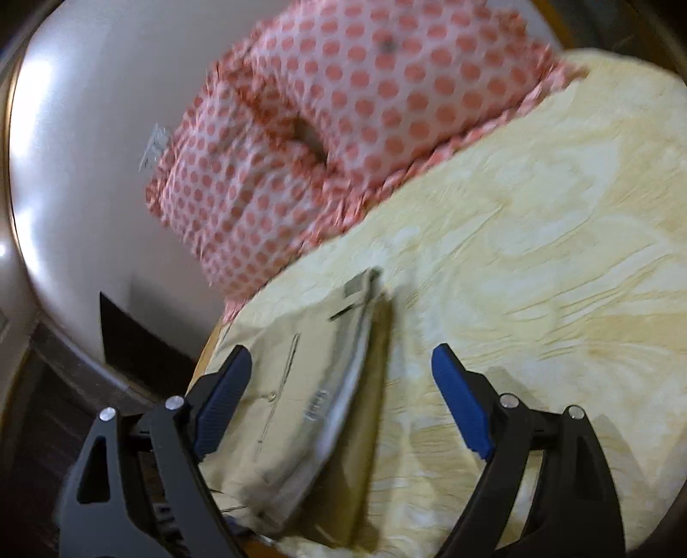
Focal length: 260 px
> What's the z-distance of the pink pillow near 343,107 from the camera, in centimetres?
About 31.9 cm
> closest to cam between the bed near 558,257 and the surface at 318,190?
The bed near 558,257
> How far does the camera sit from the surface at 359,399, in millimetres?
About 156 mm
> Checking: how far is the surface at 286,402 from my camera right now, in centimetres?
About 18.9 cm
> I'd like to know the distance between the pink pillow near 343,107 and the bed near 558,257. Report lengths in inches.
About 13.2 in
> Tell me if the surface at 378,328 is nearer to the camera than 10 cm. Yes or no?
No
